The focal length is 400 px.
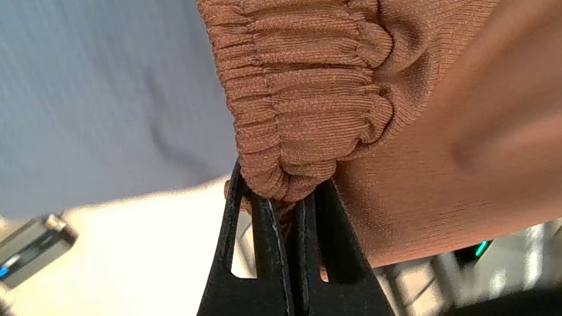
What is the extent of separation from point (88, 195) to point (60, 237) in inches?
31.26

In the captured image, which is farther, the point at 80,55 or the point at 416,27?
the point at 80,55

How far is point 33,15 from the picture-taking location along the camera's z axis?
205 millimetres

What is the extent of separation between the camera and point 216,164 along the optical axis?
0.269 m

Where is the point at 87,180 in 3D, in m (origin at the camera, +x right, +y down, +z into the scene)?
(-0.134, 0.015, 0.264)

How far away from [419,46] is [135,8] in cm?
15.8

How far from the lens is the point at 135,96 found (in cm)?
23.4

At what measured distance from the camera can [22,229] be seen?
36.40 inches

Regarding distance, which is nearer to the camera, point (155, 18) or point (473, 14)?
point (473, 14)

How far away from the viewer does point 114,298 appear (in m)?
1.059

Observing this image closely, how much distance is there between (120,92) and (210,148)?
6.6cm

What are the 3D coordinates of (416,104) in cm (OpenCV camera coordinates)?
(4.0, -1.6, 12.4)

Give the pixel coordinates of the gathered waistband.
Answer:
[292, 184]

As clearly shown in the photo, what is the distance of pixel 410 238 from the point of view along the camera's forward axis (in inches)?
5.58

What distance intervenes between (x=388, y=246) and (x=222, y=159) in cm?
15.3

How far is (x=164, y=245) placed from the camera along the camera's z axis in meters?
1.006

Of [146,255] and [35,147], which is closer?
[35,147]

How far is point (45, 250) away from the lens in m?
0.945
